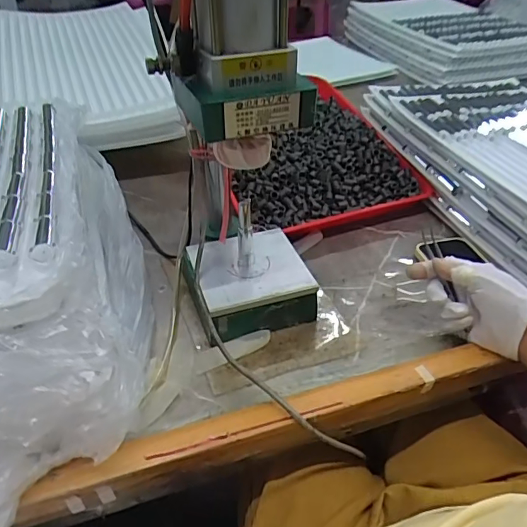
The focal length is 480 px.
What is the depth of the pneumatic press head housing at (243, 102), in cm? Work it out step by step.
Edges: (175, 102), (316, 108)
Physical size ≈ 11.8 cm
Size in pixels = √((316 - 175)² + (108 - 102)²) = 141 px
Depth = focal length × physical size / size in pixels = 480 × 11.8 / 141 = 40.2 cm
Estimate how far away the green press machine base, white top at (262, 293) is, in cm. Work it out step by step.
Edges: (191, 299), (309, 271)
Physical size ≈ 13.8 cm
Size in pixels = √((309 - 191)² + (299 - 271)²) = 121 px
Depth = focal length × physical size / size in pixels = 480 × 13.8 / 121 = 54.7 cm
